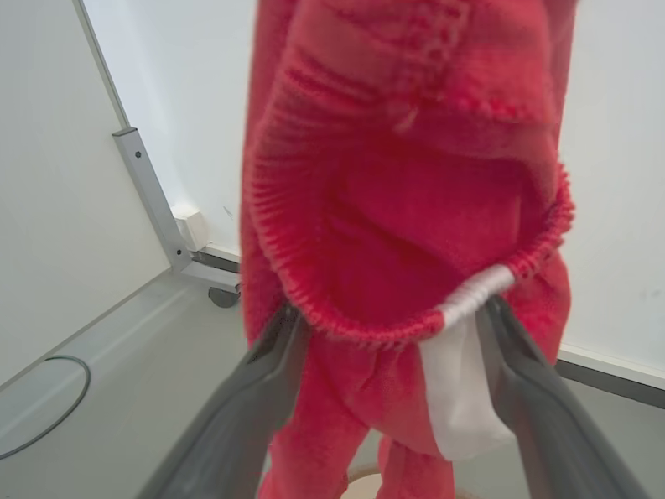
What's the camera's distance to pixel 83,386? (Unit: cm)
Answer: 80.5 centimetres.
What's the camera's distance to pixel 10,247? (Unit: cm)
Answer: 72.0 centimetres.
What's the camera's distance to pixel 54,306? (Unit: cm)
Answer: 78.5 centimetres.
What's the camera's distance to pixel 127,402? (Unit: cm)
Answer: 75.4 centimetres.
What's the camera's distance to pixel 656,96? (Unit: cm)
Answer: 37.4 centimetres.
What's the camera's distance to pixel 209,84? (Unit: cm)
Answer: 77.1 centimetres.
